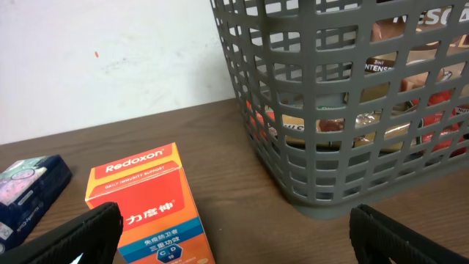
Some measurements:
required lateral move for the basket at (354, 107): Right
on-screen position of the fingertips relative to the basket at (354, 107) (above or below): Below
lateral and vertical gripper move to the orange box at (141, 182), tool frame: Left 7 cm; down 3 cm
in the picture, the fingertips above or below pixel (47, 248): Above
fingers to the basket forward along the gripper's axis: 10 cm
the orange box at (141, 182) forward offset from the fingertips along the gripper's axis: 6 cm
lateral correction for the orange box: Left
